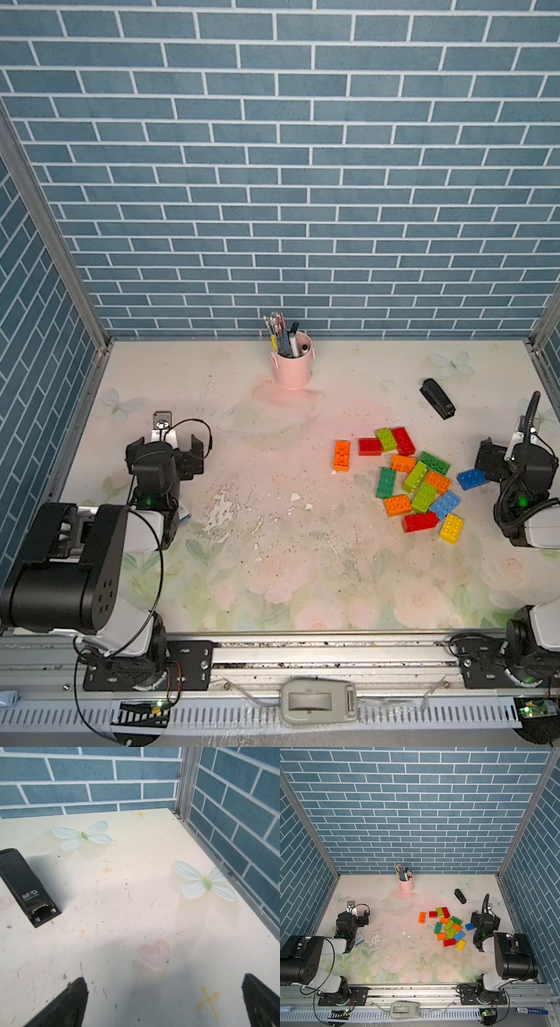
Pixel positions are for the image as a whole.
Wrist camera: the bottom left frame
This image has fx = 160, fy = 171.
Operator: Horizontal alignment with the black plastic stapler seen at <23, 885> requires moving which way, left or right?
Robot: left
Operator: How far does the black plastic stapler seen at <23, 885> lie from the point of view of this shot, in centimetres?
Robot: approx. 17.6 cm
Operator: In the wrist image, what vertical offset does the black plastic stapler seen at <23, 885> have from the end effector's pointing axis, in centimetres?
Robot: up 1.5 cm
